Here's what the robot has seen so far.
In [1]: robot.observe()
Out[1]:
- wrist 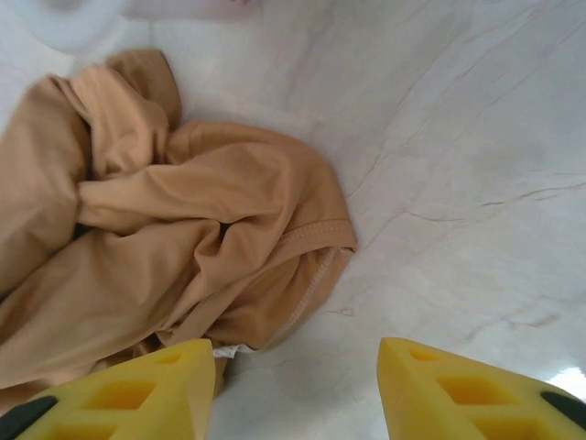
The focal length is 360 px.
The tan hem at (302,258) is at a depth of 8 inches.
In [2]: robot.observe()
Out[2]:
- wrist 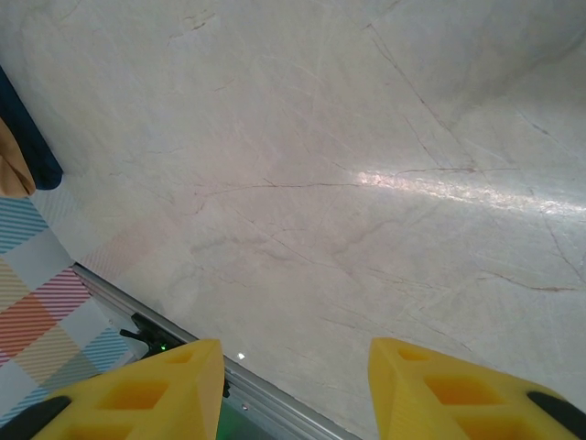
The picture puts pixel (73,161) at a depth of 14 inches.
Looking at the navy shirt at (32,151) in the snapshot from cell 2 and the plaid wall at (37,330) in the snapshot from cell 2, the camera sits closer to the navy shirt.
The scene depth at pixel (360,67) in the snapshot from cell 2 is 5 inches.
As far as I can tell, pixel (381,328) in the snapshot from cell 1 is 8 inches from the camera.
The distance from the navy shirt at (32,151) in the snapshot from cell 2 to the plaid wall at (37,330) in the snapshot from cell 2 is 18 inches.
